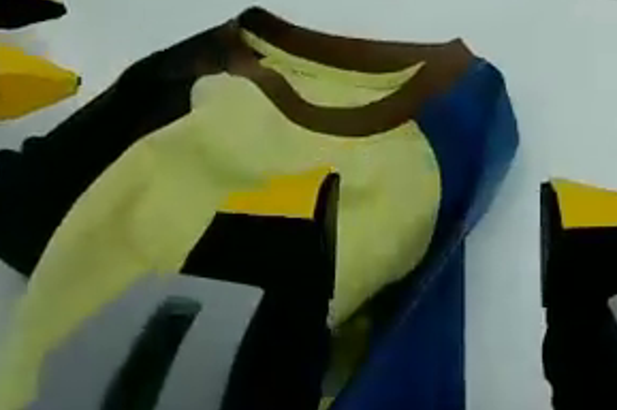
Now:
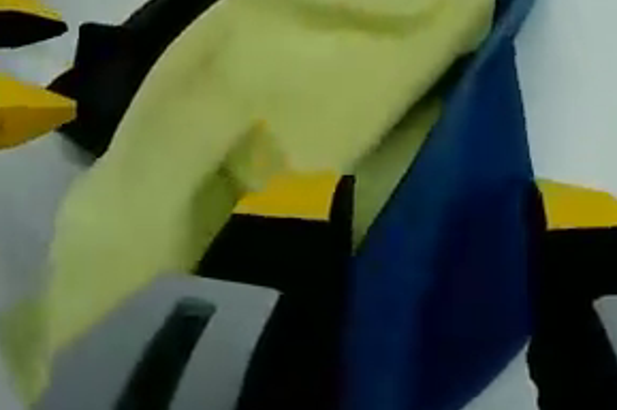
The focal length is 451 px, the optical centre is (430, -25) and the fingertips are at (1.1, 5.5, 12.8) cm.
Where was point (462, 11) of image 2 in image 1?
[400, 201]
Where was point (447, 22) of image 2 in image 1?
[389, 209]
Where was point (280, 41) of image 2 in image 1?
[191, 203]
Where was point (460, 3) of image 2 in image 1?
[400, 187]
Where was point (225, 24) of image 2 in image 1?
[138, 177]
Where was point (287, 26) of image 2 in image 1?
[200, 185]
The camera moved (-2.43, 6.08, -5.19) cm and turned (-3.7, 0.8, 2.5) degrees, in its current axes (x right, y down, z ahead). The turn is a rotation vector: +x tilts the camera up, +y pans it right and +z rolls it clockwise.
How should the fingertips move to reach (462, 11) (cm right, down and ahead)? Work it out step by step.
In image 1: (400, 201)
Lens distortion: too large to triangulate
Depth by eye ≈ 22.3 cm
Right of the camera = (x - centre x) × depth / focal length = (462 - 430) × 22.3 / 451 = 1.6 cm
Down from the camera = (y - centre y) × depth / focal length = (11 - (-25)) × 22.3 / 451 = 1.8 cm
From the fingertips = (right, down, depth) - fingertips = (1.6, 1.8, 22.3) - (1.1, 5.5, 12.8) = (0.5, -3.7, 9.5) cm
If I closed now, would that point be between the fingertips? no
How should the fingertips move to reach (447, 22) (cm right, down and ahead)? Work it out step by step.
In image 1: (389, 209)
Lens distortion: too large to triangulate
Depth by eye ≈ 21.9 cm
Right of the camera = (x - centre x) × depth / focal length = (447 - 430) × 21.9 / 451 = 0.8 cm
Down from the camera = (y - centre y) × depth / focal length = (22 - (-25)) × 21.9 / 451 = 2.3 cm
From the fingertips = (right, down, depth) - fingertips = (0.8, 2.3, 21.9) - (1.1, 5.5, 12.8) = (-0.3, -3.2, 9.1) cm
If I closed now, would that point be between the fingertips? no
